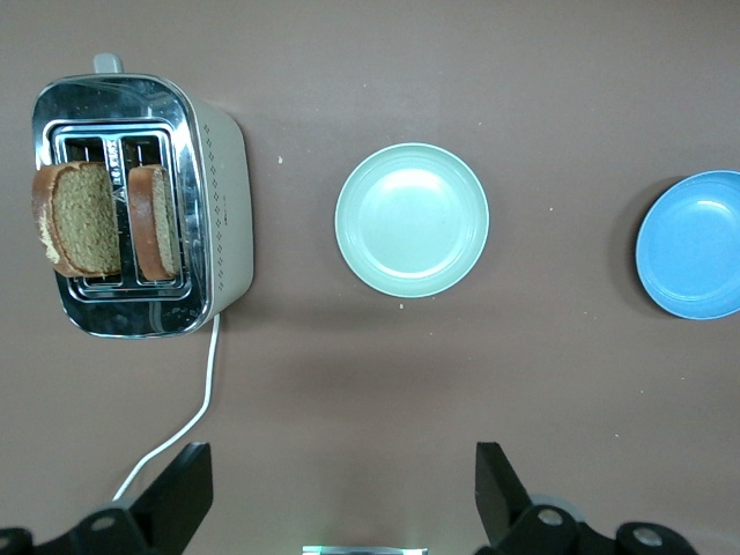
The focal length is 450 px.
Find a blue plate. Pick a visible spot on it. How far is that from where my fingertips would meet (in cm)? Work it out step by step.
Where the fingertips would meet: pixel (345, 451), depth ≈ 16.4 cm
Blue plate: pixel (695, 245), depth ≈ 60.3 cm
Forward = object depth − fingertip depth = 60.3 − 16.4 = 43.9 cm
Right of the fingertips ≈ 44.7 cm
Down from the fingertips ≈ -11.2 cm
Distance = √(forward² + right² + down²) = √(43.9² + 44.7² + (-11.2)²) = 63.6 cm
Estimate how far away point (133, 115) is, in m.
0.402
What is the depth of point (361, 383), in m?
0.648
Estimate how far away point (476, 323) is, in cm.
63.1
